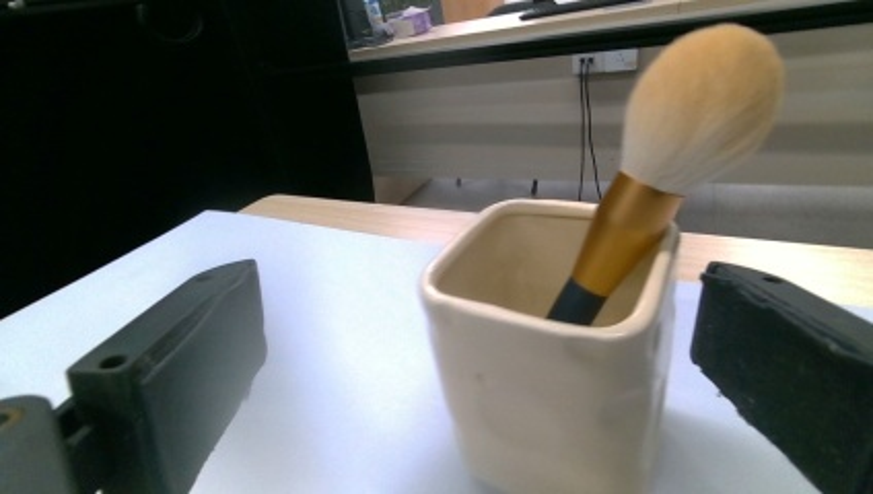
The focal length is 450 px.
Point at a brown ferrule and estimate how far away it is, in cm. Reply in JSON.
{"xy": [637, 208], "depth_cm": 15.5}
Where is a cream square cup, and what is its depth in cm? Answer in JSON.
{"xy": [552, 385], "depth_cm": 14.2}
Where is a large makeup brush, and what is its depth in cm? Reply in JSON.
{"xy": [707, 91], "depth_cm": 13.1}
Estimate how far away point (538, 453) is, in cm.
16.3
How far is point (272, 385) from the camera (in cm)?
28.9
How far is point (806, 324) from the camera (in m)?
0.066
